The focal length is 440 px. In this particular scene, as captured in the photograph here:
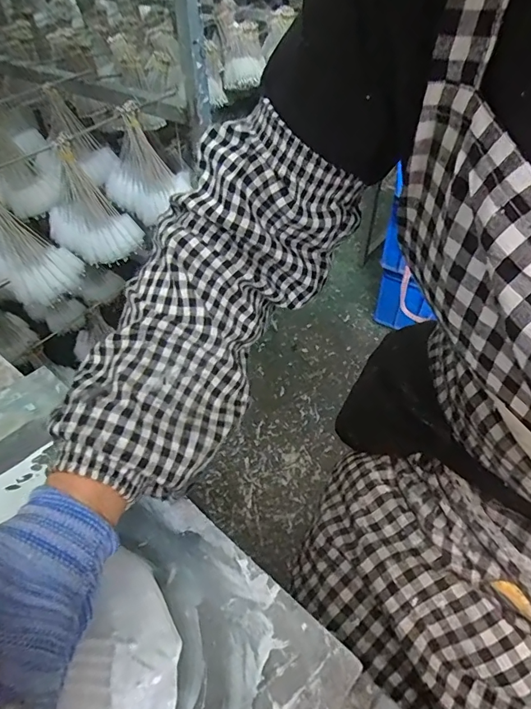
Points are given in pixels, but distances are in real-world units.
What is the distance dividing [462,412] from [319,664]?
184 mm

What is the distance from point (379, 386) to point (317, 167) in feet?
0.854

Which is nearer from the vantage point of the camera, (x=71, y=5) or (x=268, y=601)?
(x=268, y=601)

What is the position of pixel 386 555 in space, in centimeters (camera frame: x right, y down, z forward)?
(9.6, 15.9, 34.8)

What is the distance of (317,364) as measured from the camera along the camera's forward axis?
51.83 inches

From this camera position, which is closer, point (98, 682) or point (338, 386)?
point (98, 682)

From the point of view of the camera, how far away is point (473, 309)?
0.695 ft

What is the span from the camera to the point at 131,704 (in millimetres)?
235

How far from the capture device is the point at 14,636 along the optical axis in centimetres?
17.0

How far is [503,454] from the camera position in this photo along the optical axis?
278 millimetres

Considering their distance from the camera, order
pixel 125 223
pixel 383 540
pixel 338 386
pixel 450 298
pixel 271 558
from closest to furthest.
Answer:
pixel 450 298 < pixel 383 540 < pixel 125 223 < pixel 271 558 < pixel 338 386

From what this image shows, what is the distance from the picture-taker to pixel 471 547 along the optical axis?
0.325m

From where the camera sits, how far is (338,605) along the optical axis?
0.356 metres

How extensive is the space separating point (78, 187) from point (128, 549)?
0.634 m

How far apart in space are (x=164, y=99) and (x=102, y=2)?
0.953m

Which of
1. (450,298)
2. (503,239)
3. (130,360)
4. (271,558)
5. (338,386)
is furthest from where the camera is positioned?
(338,386)

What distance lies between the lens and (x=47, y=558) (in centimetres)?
19.6

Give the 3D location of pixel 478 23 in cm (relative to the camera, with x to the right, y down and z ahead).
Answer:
(8.3, -13.0, 17.3)

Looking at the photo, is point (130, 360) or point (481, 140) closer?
point (481, 140)

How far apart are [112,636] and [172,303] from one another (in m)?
0.201

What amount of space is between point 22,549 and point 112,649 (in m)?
0.096

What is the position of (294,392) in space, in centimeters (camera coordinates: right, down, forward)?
(8.1, 10.7, 124.1)

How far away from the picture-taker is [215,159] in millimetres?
288
